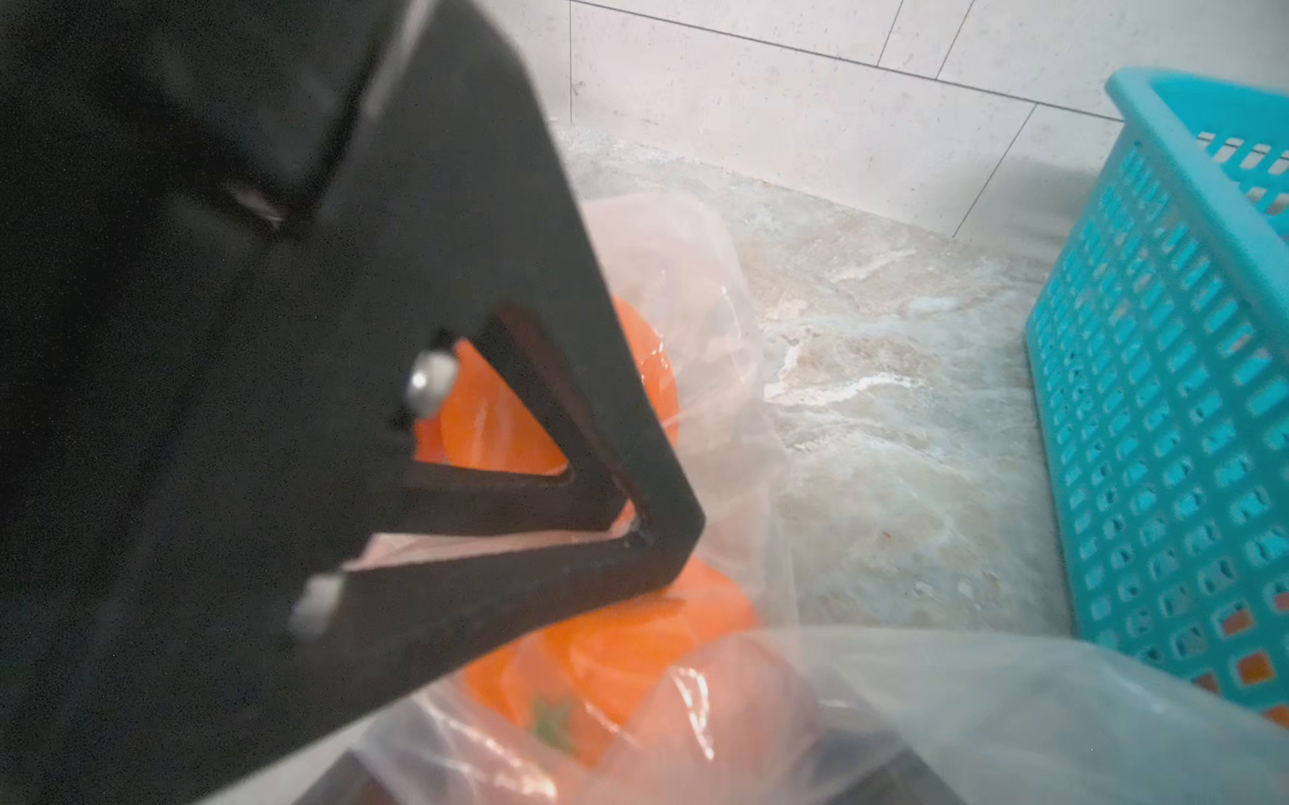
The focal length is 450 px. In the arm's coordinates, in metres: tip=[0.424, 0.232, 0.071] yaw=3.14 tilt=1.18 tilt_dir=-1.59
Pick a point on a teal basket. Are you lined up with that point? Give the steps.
Teal basket: pixel (1157, 333)
Where the gripper would land if it went straight down: (622, 727)
Error right in the image ≈ 0.184 m
Error up in the image ≈ 0.102 m
Image right, in the arm's axes = (cos(yaw), sin(yaw)) = (cos(3.14), sin(3.14)) = (-1.000, 0.002)
Image up, in the arm's axes = (-sin(yaw), cos(yaw)) = (-0.002, -1.000)
Move = error right × image right + error up × image up = 0.184 × (-1.000, 0.002) + 0.102 × (-0.002, -1.000) = (-0.184, -0.102) m
New position = tip + move = (0.424, 0.232) + (-0.184, -0.102) = (0.240, 0.130) m
Distance to move = √((-0.184)² + (-0.102)²) = 0.210 m
Lined up (within 0.02 m)? 0.210 ≥ 0.02, so no
